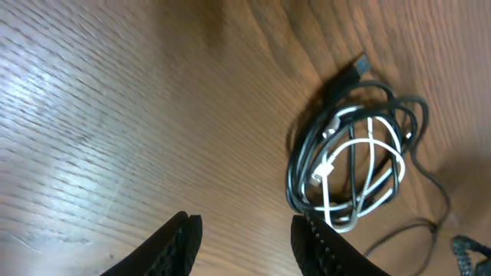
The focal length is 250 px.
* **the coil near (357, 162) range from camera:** 25.2 centimeters
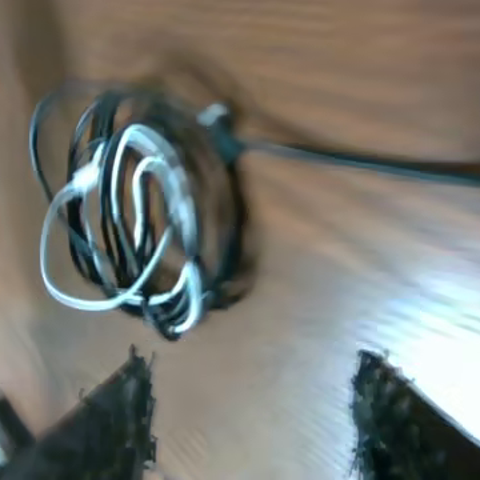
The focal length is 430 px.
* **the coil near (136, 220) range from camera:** 26.9 centimeters
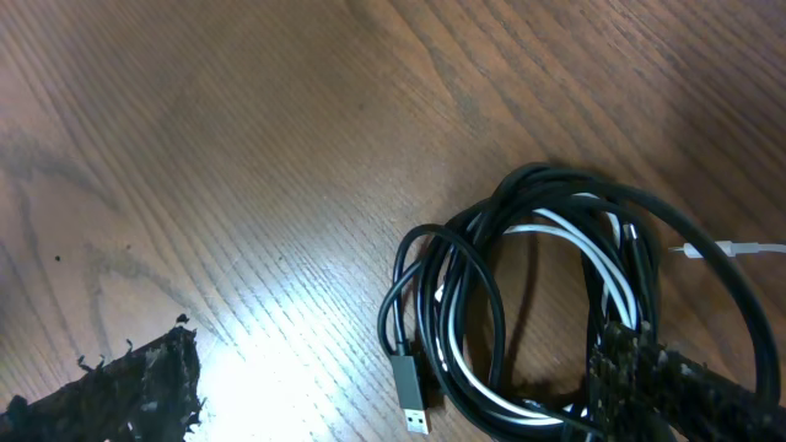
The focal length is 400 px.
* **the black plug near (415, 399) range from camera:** 19.6 centimeters
